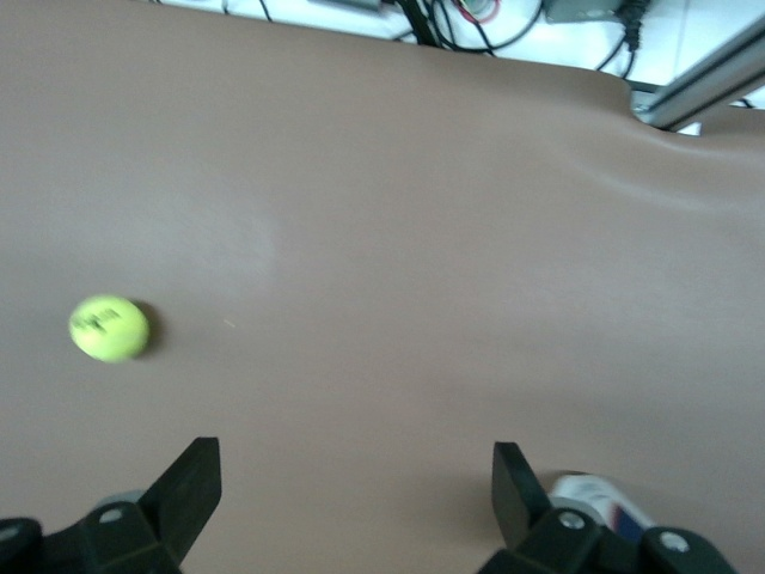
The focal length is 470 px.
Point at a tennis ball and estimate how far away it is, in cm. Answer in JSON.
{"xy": [108, 325], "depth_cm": 47.8}
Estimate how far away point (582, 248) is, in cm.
53.0
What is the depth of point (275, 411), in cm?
53.5
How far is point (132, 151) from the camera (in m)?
0.534
